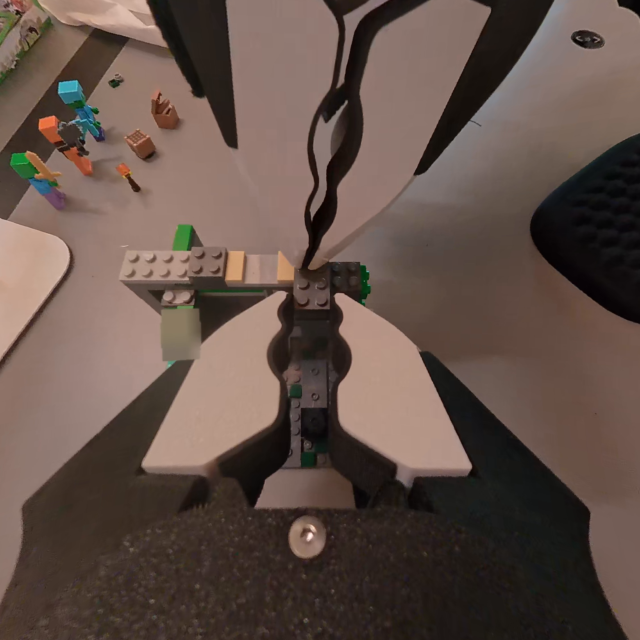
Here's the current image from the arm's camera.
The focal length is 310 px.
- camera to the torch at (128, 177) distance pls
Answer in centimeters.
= 25.8
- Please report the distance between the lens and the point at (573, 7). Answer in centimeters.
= 38.1
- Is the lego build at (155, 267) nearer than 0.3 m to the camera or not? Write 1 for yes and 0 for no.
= 1
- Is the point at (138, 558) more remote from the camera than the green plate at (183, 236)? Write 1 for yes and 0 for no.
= 0
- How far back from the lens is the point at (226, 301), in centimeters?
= 16.3
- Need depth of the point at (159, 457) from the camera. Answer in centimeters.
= 6.3
